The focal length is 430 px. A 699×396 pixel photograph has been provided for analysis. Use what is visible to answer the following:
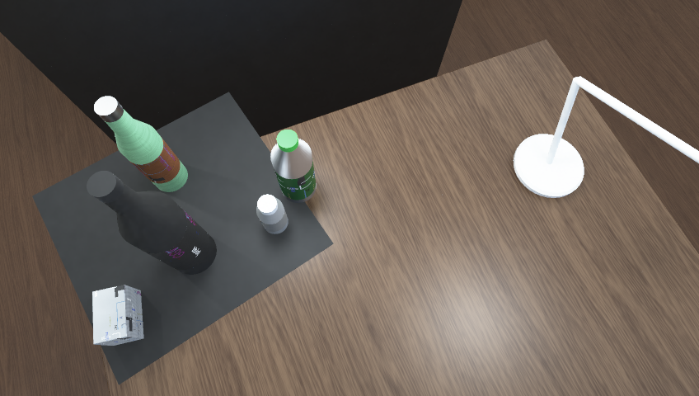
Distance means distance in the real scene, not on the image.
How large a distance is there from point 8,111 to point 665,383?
2367 millimetres

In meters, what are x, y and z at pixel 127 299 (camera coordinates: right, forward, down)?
(-0.337, 0.645, 0.154)

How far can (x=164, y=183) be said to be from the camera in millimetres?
728

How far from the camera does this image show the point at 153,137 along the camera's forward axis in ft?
2.10

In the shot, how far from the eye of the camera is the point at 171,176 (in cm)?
72.1

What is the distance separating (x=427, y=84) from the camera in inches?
33.72

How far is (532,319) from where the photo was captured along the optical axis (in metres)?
0.70

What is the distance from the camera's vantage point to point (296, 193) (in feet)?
2.35

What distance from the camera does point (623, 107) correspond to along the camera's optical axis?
58.7cm

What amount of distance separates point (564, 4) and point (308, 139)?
1921 mm

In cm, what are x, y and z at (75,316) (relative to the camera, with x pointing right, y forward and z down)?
(-98.6, 153.2, 42.6)

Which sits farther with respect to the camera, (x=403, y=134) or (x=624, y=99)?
(x=624, y=99)

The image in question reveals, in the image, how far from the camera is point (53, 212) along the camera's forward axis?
745 millimetres

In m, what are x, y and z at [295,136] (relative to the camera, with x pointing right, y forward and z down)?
(-0.077, 0.607, -0.088)

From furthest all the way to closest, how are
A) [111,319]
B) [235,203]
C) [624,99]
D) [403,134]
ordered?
[624,99]
[403,134]
[235,203]
[111,319]

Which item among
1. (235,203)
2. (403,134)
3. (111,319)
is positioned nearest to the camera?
(111,319)

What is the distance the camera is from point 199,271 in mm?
706

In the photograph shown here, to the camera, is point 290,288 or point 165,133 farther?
point 165,133

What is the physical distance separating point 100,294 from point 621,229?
0.87 m

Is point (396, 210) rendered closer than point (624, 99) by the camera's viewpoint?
Yes

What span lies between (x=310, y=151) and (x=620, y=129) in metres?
1.74

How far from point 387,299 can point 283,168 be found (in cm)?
27.4

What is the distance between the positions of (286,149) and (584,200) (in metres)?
0.55
